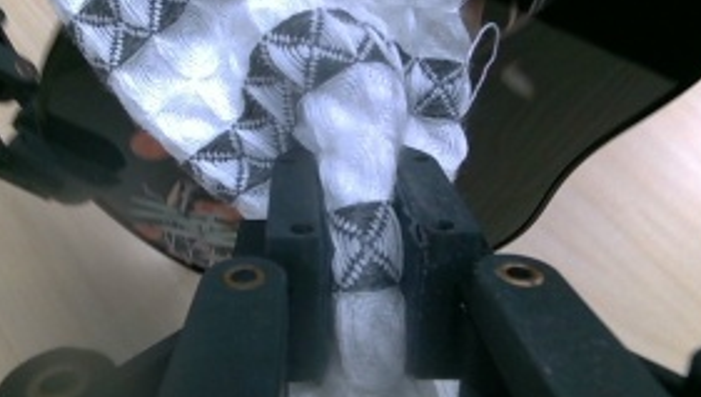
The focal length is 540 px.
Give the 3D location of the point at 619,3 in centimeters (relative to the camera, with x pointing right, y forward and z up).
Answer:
(6.9, 14.3, 5.0)

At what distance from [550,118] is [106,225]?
0.735 feet

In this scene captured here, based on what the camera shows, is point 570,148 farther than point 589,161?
No

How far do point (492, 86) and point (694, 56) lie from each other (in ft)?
0.171

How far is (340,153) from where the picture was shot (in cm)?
8.7

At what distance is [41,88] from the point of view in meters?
0.166

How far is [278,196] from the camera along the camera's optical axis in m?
0.080

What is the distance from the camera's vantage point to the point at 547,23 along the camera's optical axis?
151 millimetres

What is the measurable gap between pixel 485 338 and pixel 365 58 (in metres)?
0.047

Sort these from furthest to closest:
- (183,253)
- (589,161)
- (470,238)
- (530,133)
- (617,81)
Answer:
(589,161), (183,253), (530,133), (617,81), (470,238)

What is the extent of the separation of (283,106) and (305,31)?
0.51 inches

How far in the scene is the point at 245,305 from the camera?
6.3cm

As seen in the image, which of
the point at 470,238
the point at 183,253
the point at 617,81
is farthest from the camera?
the point at 183,253

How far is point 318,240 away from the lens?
72 millimetres

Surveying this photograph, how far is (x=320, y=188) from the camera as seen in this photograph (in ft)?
0.274

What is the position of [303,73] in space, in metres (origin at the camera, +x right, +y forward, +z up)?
(-0.008, 0.088, 0.021)

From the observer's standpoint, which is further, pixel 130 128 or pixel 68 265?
pixel 68 265

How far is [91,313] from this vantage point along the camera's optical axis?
26.6cm

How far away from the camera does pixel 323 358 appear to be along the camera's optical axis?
0.079 meters

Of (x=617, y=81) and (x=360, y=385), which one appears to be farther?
(x=617, y=81)

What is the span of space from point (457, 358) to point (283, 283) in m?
0.030

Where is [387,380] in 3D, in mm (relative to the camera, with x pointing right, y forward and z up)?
(5, 82, -27)

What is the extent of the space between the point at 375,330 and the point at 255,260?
0.023 meters
